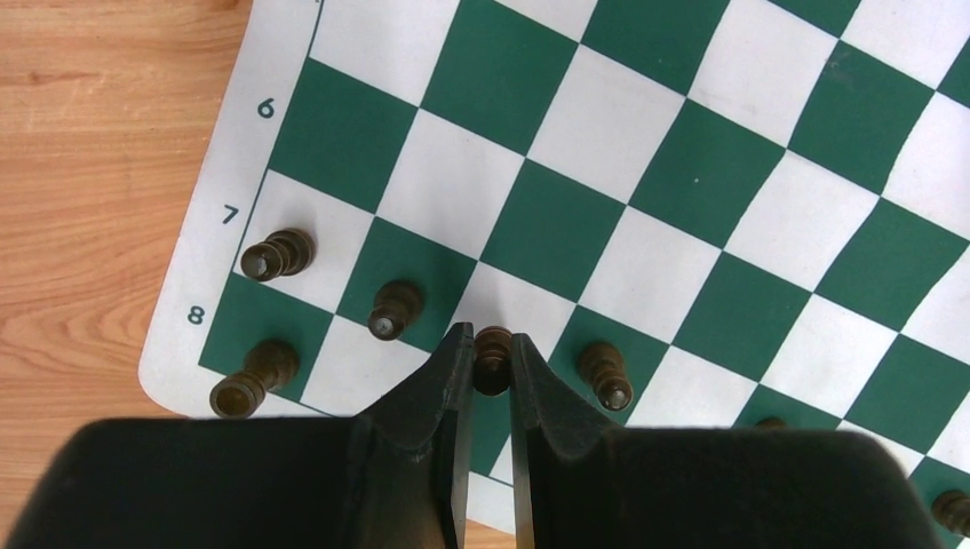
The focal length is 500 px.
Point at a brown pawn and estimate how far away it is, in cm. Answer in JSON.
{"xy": [273, 257], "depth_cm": 14.2}
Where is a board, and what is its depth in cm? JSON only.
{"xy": [654, 177], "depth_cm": 16.0}
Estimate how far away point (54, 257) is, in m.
0.164
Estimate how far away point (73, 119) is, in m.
0.154
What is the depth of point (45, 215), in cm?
16.0
